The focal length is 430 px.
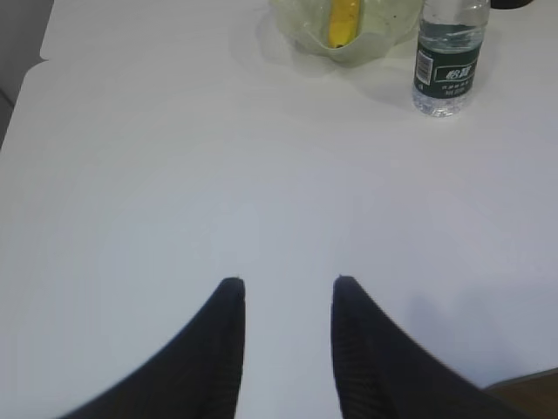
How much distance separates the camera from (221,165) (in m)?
0.475

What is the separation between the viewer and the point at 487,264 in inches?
14.12

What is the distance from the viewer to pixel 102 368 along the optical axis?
358 mm

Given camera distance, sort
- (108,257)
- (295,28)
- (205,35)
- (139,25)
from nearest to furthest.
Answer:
1. (108,257)
2. (295,28)
3. (205,35)
4. (139,25)

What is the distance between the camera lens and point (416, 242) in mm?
381

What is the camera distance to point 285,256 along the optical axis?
15.49 inches

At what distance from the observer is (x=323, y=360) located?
1.093 ft

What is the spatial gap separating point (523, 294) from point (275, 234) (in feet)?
0.692

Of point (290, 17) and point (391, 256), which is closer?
point (391, 256)

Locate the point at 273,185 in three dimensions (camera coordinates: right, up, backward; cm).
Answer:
(-0.7, 1.1, -44.6)

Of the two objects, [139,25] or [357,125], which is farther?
[139,25]

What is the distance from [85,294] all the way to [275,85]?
0.323 meters

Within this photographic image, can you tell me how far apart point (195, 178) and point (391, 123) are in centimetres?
22.4

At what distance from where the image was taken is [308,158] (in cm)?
46.1

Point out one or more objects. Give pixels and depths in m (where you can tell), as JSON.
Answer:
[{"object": "water bottle", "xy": [449, 61]}, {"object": "banana", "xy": [342, 19], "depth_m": 0.546}]

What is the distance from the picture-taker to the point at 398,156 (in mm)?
443

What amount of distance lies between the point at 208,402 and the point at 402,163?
394mm

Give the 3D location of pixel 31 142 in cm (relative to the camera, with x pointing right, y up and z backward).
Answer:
(-31.7, 6.8, -55.2)
